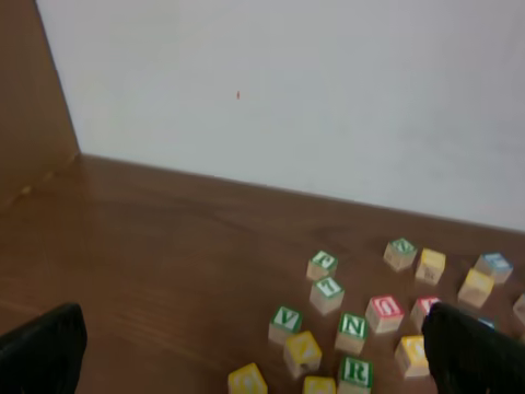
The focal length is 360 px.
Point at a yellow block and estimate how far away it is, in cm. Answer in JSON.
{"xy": [301, 345], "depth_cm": 37.9}
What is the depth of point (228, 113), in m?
0.607
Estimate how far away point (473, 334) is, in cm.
7.3
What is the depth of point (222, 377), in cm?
37.9
